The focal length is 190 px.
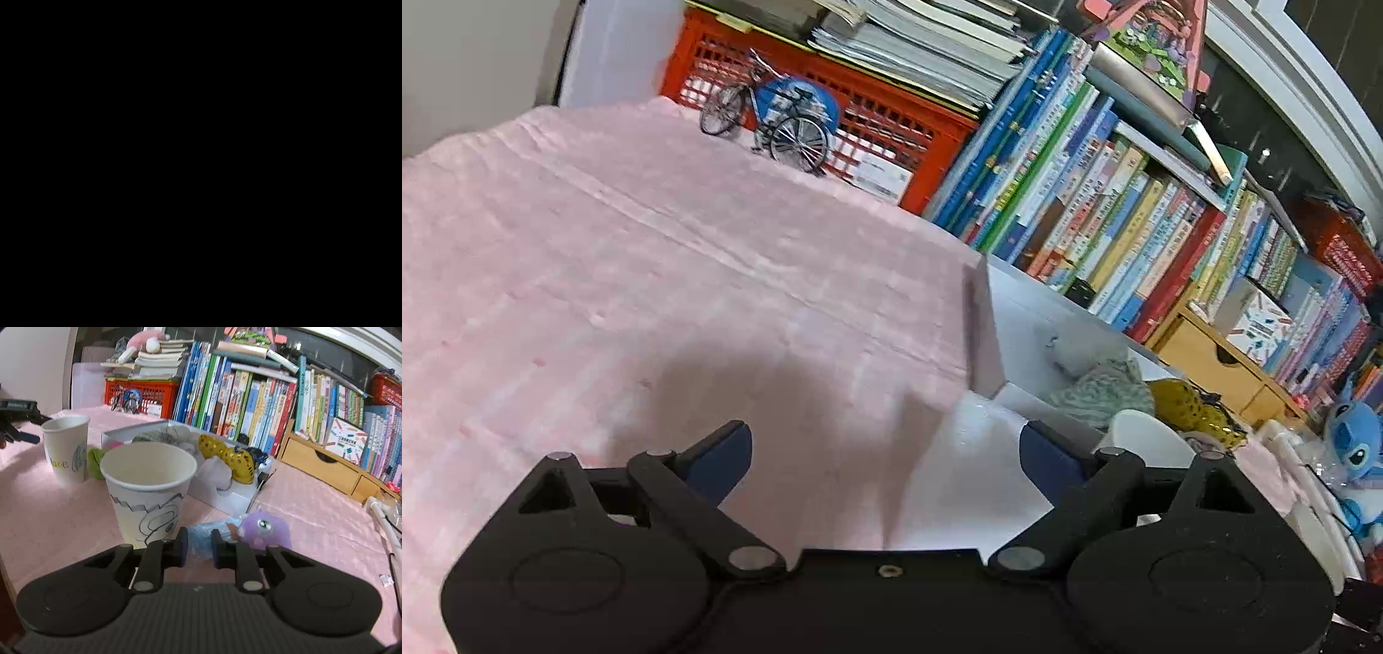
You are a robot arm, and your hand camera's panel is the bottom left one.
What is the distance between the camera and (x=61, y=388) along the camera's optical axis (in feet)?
1.588

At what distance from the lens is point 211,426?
584 millimetres

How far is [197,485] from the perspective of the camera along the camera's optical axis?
0.248m

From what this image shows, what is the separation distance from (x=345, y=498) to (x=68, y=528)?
572 millimetres

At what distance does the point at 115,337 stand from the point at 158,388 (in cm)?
41.9

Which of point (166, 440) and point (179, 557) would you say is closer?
point (179, 557)

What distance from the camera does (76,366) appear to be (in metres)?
0.499

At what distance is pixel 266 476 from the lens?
296mm

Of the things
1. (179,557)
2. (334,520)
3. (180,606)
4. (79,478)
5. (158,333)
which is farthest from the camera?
(158,333)

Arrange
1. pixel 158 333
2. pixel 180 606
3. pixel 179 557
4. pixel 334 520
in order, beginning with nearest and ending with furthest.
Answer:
pixel 180 606, pixel 179 557, pixel 334 520, pixel 158 333

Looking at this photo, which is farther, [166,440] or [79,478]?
[166,440]

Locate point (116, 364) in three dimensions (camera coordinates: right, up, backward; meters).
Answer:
(-0.313, 0.461, -0.536)

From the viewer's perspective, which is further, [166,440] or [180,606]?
[166,440]

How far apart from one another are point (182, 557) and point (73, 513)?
0.171 metres

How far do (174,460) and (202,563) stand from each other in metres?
0.101

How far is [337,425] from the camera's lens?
37.8cm

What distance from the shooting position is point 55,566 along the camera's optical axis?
123mm

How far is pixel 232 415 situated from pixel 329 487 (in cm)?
35.7

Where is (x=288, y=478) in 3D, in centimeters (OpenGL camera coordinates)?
(20.7, 2.0, -39.8)

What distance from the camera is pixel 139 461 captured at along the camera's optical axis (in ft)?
0.525

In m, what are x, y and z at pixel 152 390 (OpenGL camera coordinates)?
(-0.161, 0.332, -0.569)

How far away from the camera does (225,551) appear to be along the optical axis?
0.301 feet

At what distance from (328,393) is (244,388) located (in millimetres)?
261
